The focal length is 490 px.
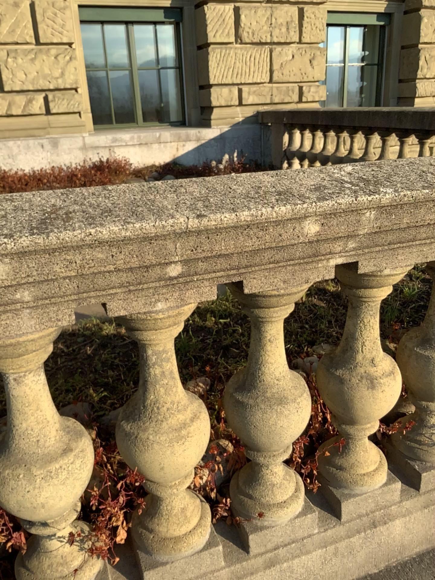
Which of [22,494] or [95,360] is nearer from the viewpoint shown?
[22,494]

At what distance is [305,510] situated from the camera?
1.22 meters

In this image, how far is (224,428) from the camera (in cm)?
130

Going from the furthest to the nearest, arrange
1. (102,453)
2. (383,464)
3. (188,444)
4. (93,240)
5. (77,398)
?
(77,398), (383,464), (102,453), (188,444), (93,240)

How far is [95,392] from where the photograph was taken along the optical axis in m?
1.62

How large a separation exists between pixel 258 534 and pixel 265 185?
830 millimetres

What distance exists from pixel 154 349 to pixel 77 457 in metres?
0.26

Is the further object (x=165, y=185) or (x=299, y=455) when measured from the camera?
(x=299, y=455)

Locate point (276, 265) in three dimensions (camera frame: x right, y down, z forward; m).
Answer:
(0.11, -0.03, 0.89)

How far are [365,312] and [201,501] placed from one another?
0.60m

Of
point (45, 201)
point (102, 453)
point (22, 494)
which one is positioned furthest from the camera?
point (102, 453)

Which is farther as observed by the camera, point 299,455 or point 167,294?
point 299,455

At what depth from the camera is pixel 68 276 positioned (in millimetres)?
731

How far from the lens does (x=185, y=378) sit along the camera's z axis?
5.58 ft

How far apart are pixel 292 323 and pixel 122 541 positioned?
1.17m

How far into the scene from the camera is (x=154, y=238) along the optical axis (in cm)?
73

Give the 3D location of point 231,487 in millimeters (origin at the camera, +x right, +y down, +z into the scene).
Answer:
(36, 508, 1213)

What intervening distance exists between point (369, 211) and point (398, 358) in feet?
3.23

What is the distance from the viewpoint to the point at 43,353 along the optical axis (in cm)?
87

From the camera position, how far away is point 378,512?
1271mm

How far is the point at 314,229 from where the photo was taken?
835mm

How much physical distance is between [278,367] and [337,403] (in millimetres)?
191

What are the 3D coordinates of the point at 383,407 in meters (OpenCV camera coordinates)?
(0.40, 0.30, 1.16)
